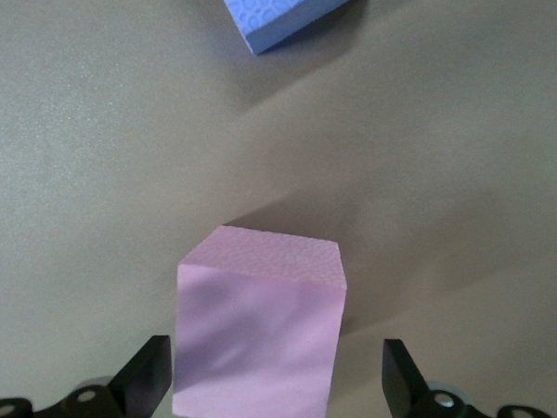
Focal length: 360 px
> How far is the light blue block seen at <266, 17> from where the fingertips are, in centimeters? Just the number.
13.5
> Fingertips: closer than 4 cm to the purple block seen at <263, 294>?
no
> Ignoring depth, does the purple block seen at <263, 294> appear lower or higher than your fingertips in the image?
higher
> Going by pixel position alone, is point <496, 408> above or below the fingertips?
below
